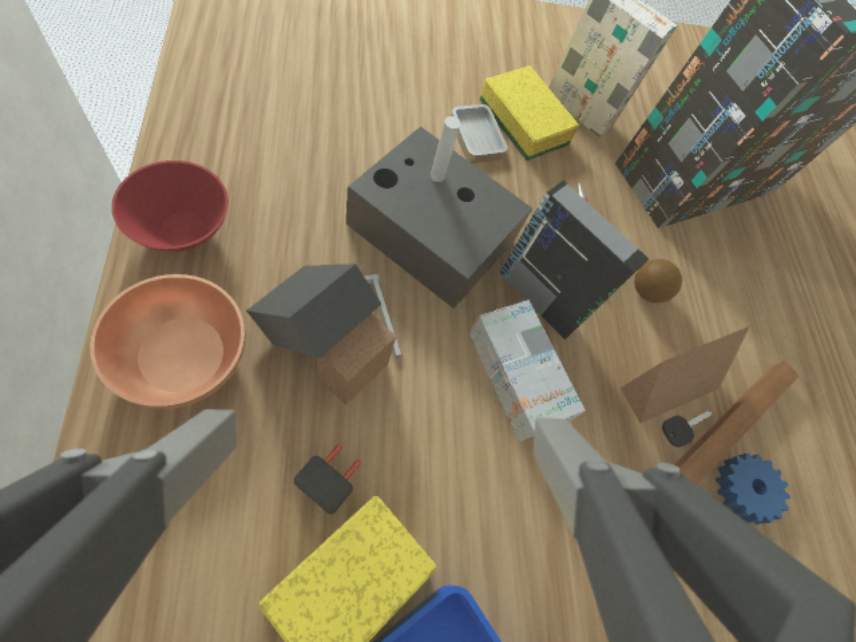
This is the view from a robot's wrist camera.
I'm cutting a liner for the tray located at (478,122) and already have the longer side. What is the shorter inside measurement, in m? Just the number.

0.04

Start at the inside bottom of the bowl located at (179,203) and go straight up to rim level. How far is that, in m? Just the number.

0.04

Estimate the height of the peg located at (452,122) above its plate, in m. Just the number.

0.06

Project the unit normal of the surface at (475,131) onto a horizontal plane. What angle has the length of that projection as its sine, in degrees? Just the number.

0

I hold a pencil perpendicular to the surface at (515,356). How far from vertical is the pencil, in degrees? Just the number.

0

